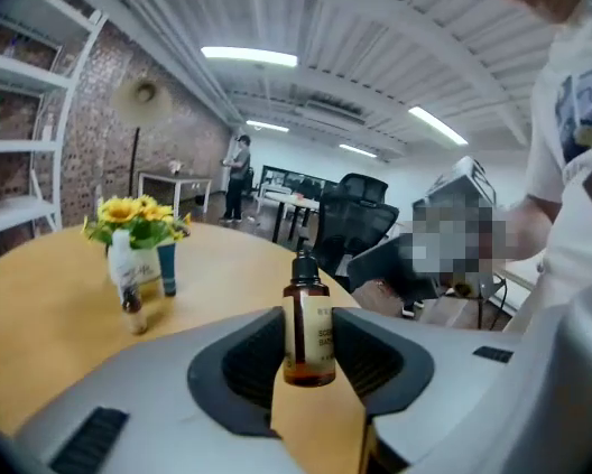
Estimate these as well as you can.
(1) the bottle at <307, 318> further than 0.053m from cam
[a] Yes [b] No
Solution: [a] Yes
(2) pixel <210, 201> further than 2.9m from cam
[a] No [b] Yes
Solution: [b] Yes
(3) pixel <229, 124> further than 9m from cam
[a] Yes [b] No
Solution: [b] No
